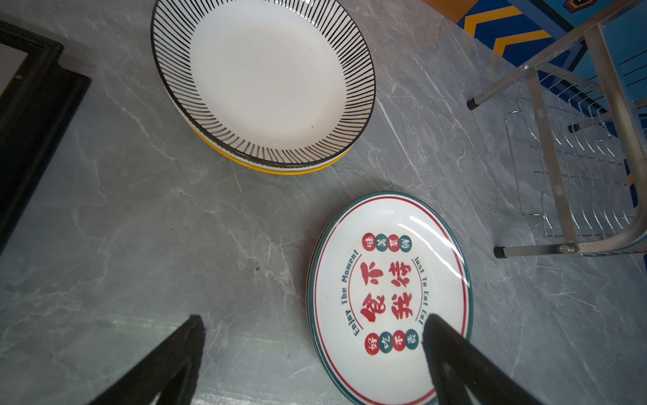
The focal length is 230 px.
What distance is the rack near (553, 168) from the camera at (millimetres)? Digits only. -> 282
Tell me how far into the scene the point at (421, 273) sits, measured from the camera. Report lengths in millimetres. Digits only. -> 263
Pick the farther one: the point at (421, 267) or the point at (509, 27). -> point at (509, 27)
